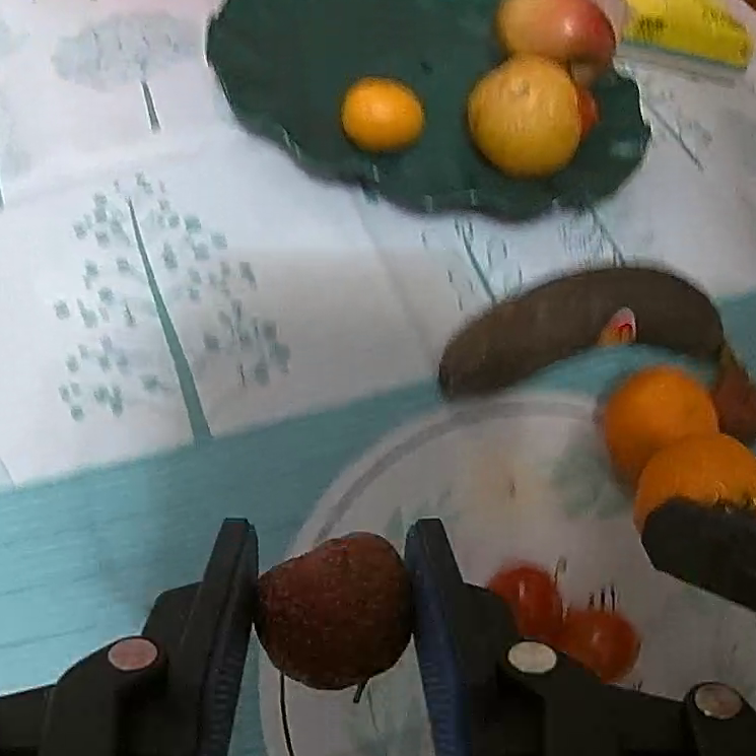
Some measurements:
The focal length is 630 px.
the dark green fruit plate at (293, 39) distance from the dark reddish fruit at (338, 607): 12.3 inches.
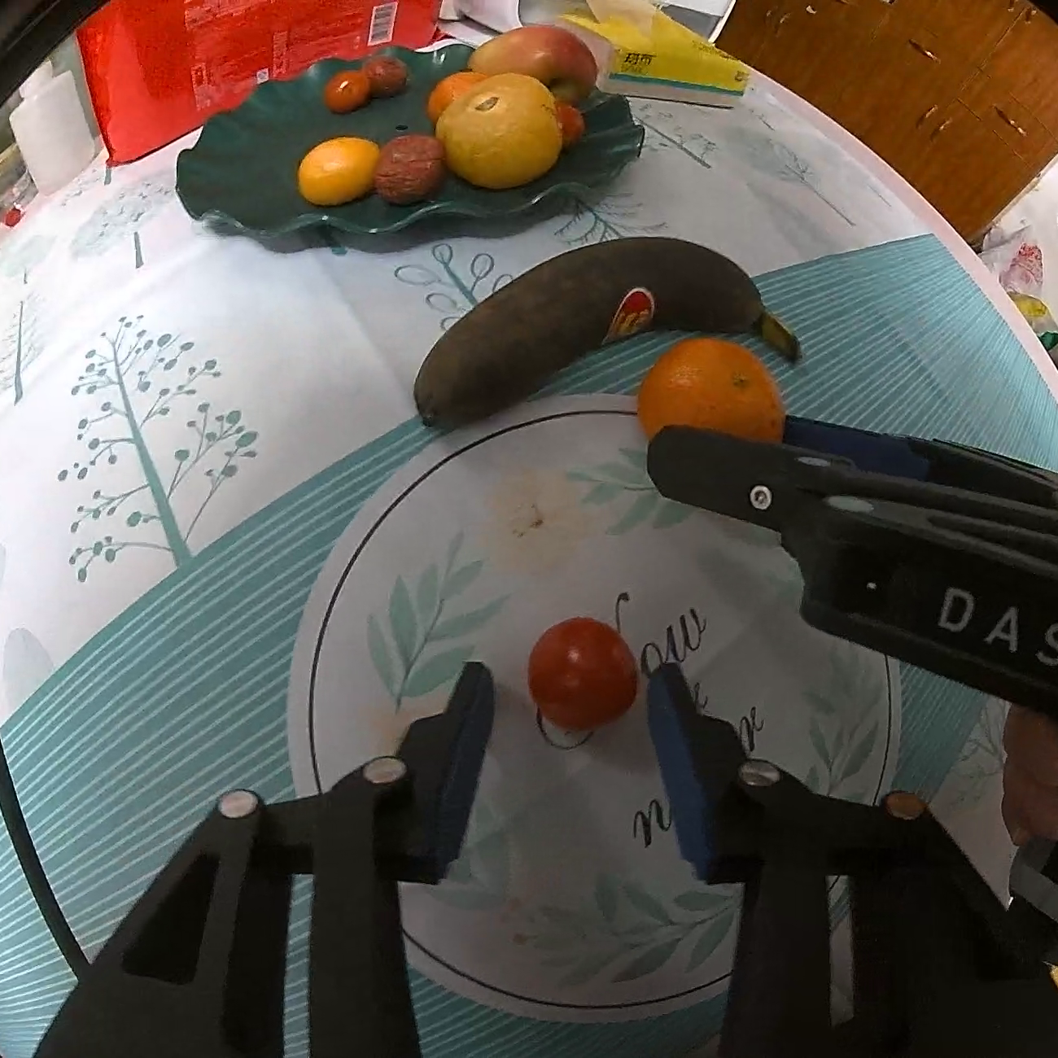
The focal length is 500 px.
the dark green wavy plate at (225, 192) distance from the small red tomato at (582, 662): 9.5 inches.
